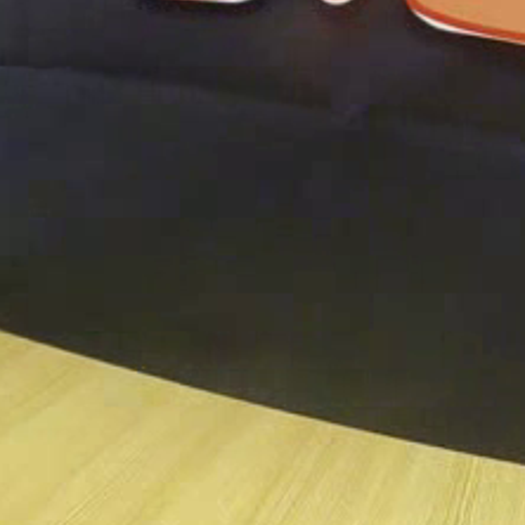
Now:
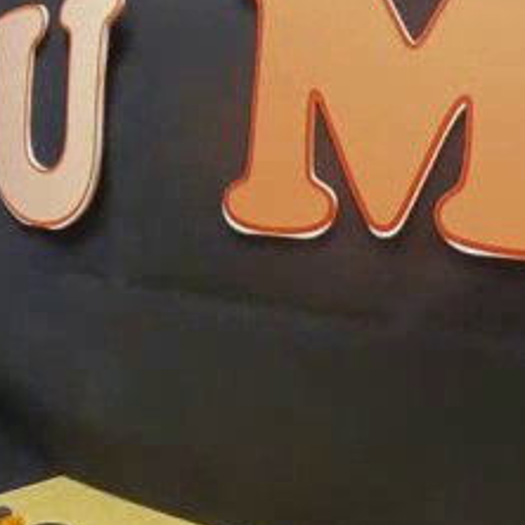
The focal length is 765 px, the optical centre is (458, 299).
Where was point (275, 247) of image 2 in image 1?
[190, 13]
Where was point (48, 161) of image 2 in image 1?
out of view
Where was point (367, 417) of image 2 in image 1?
[286, 224]
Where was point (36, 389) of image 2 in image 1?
out of view
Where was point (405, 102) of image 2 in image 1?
out of view
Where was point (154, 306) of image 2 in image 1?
[30, 92]
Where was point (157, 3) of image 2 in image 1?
out of view
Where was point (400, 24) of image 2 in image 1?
out of view
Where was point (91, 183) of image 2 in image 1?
out of view
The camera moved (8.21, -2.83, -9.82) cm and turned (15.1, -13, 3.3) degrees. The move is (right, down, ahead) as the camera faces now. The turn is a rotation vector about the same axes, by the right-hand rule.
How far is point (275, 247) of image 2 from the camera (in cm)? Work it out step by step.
In image 1: (190, 13)
Lens distortion: too large to triangulate
Estimated depth: about 66.7 cm
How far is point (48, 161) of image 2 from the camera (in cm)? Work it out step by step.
In image 1: out of view, so can't triangulate
Estimated depth: about 77.7 cm
